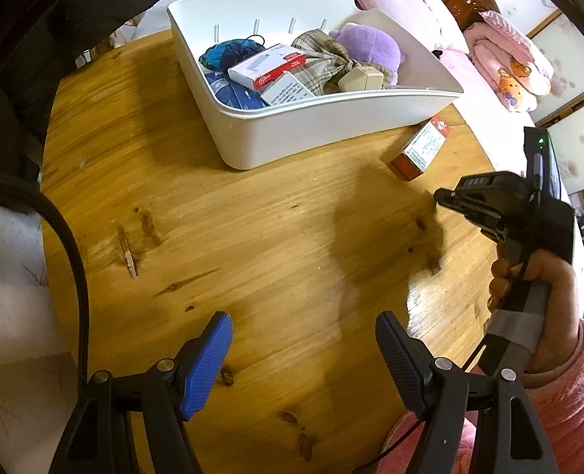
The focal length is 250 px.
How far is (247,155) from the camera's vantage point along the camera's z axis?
0.585 feet

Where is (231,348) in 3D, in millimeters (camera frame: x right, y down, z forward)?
(-48, 87, 174)

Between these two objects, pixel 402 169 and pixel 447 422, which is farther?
pixel 402 169

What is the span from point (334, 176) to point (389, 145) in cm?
9.3

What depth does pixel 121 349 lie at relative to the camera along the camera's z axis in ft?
0.499

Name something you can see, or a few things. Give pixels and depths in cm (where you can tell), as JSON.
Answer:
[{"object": "dark cable", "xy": [80, 279]}, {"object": "purple plush toy", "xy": [367, 42]}, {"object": "bin", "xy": [301, 117], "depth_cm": 15.7}]

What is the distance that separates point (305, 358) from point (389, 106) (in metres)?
0.239

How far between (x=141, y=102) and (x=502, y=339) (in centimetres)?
43.0

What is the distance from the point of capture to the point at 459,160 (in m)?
0.296

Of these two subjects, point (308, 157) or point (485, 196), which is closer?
point (485, 196)

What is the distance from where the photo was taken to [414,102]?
7.89 inches

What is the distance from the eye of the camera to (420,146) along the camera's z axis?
24.5 centimetres

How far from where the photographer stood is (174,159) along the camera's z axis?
20.6 centimetres

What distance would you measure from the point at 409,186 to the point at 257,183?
0.553 feet

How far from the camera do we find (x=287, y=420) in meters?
0.165

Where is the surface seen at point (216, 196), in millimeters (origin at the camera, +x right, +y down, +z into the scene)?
(-65, -36, 203)

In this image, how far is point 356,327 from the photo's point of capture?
0.651ft
